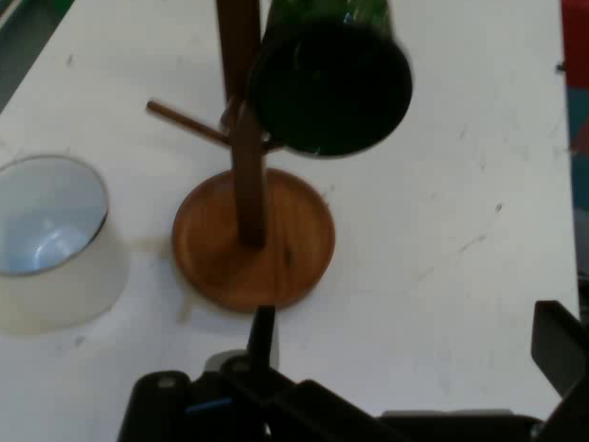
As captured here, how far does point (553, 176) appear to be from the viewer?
57.6 cm

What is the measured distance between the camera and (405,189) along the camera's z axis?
568 mm

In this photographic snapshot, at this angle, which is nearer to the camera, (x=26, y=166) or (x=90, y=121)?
(x=26, y=166)

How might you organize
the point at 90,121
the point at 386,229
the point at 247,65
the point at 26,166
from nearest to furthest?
the point at 247,65 < the point at 26,166 < the point at 386,229 < the point at 90,121

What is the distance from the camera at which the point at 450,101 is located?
0.635 meters

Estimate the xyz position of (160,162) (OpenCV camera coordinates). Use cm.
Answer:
(-13.7, -6.0, 58.6)

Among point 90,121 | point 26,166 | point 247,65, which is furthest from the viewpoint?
point 90,121

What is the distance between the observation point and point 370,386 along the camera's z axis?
0.456m

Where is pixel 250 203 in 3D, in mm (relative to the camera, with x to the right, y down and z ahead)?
(-36, -14, 468)

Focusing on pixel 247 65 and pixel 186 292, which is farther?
pixel 186 292

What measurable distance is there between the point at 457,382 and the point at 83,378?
297 mm

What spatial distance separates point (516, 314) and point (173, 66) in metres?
0.452

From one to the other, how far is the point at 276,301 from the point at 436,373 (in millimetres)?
142

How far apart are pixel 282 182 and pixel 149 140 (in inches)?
5.99

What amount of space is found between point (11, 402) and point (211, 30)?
0.464 meters

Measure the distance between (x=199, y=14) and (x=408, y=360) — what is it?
492 mm

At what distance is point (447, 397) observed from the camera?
0.452 meters

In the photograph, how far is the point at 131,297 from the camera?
1.638 feet

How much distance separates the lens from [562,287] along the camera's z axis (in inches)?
19.97

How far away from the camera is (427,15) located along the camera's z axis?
716 mm

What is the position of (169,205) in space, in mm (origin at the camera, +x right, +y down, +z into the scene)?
(-121, -15, 556)

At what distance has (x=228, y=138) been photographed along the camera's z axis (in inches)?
15.88

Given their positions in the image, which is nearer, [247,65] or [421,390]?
[247,65]
